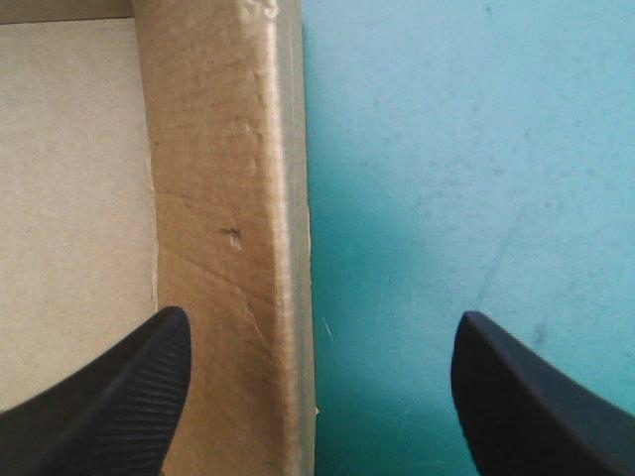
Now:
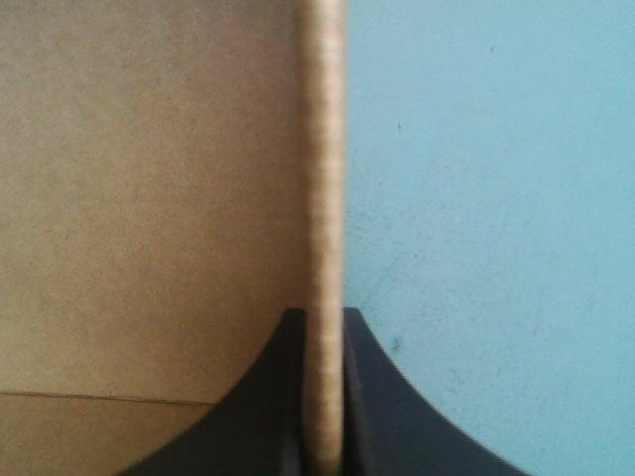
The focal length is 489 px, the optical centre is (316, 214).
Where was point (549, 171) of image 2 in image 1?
out of view
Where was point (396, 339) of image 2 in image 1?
[538, 328]
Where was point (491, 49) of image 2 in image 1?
out of view
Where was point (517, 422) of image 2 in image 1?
out of view
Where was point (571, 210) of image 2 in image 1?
out of view
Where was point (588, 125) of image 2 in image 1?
out of view
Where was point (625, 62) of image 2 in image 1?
out of view
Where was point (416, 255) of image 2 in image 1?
[548, 204]
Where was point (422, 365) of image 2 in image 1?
[581, 355]
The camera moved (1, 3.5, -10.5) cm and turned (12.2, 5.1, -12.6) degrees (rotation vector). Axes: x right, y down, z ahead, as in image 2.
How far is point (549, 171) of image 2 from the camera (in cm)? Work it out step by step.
Match in image 1: out of view, so can't triangulate
Depth by eye: about 34.0 cm
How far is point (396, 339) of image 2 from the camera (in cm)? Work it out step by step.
Match in image 1: (538, 328)
Lens distortion: small
Without the rotation = (538, 328) rotated by (-12.2, -5.1, 12.6) degrees = (461, 483)
Disparity in y = 483 - 339 = 144 px
Pixels from centre = 483 - 214 = 269 px
Depth = (focal length * move down - pixels from centre * move ahead) / disparity = (489 * 3.5 - 269 * (-10.5)) / 144 = (1711.5 - (-2824.5)) / 144 = 4536 / 144 = 31.5 cm
